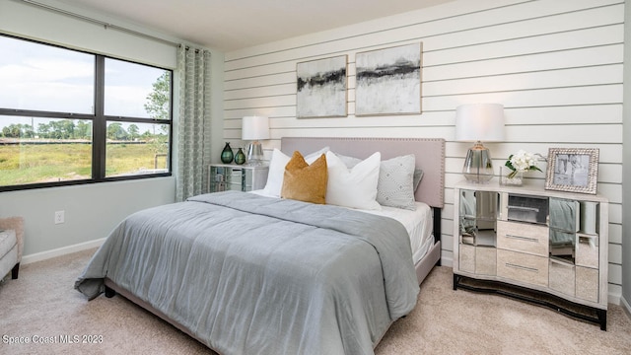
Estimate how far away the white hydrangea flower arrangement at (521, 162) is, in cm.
230.5
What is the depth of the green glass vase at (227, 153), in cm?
430.5
